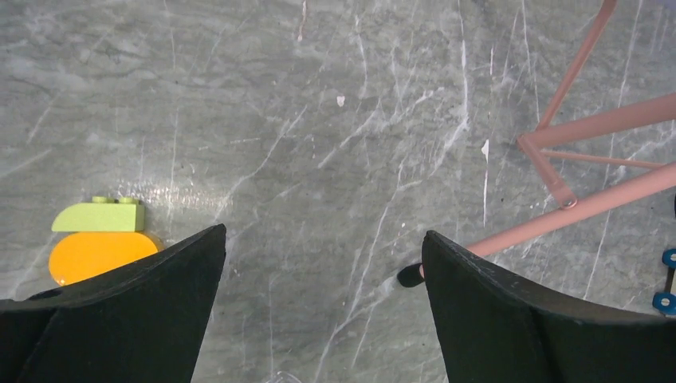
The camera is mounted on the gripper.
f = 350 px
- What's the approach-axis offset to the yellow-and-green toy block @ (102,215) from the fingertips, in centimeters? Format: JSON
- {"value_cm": 5.1}
